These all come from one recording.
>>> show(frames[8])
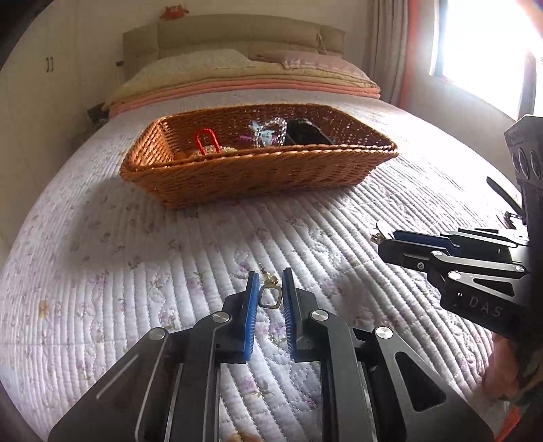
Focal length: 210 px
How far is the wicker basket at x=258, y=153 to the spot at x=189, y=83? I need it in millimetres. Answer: 1006 mm.
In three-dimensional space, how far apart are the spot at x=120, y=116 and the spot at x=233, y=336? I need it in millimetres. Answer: 1033 mm.
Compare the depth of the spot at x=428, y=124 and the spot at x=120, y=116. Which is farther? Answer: The spot at x=428, y=124.
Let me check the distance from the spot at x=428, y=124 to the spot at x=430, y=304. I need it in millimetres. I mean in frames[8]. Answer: 1231 mm.
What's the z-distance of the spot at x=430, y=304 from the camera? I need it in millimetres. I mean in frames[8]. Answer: 126 mm.
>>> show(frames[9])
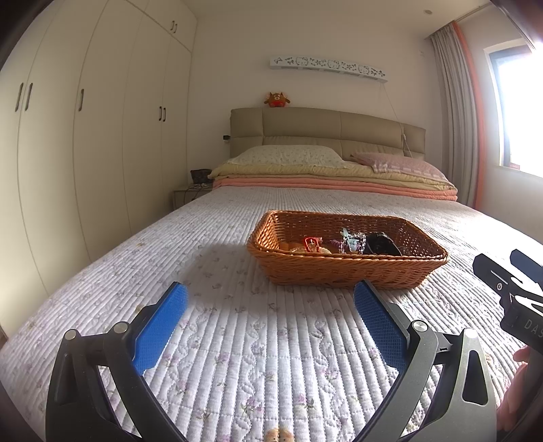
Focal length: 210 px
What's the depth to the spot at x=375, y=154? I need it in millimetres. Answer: 1261 mm.
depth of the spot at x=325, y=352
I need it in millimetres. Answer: 169 mm.
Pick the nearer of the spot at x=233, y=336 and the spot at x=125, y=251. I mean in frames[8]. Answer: The spot at x=233, y=336.
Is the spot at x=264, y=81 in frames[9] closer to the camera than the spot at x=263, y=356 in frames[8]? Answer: No.
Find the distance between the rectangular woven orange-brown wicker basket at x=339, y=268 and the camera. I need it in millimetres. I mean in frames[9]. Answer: 239 mm.
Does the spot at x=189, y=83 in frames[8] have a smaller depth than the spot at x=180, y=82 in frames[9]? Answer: Yes.
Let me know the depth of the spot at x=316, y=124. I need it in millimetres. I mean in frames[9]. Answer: 1610 mm.
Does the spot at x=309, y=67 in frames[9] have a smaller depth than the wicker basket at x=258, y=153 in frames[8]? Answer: No.
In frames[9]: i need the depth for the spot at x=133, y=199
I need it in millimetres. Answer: 1188 mm.
